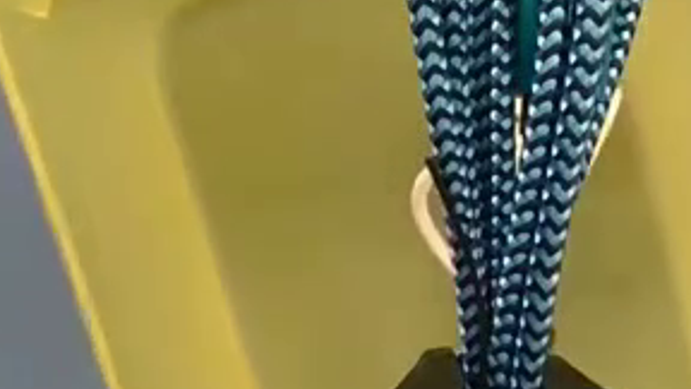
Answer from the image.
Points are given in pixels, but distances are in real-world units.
### How far are point [397, 370] and point [241, 145] from each other? Tell me briefly.
It comes to 72 mm.

### Am I right that point [51, 82] is closer to the camera than point [533, 205], or not?
no

### Could you estimate how far point [325, 68] is from the camera? Tell me briefly.
Around 204 mm.

### How far is point [183, 229] from where the picture was taken? Tell me briefly.
Depth: 202 mm.

### I'd like to know which is nearer the camera: point [241, 145] or point [471, 262]. Tell me briefly.
The closer one is point [471, 262].

